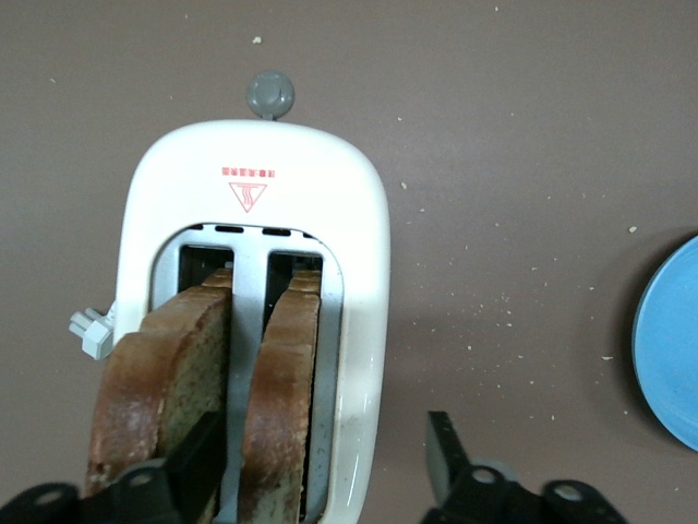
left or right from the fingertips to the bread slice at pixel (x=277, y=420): Left
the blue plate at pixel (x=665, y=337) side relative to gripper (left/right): Right
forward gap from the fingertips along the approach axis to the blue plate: 18 cm
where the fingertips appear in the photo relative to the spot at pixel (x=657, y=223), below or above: Below
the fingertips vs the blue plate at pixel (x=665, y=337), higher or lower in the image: Lower
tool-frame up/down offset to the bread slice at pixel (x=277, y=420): Up by 2 cm
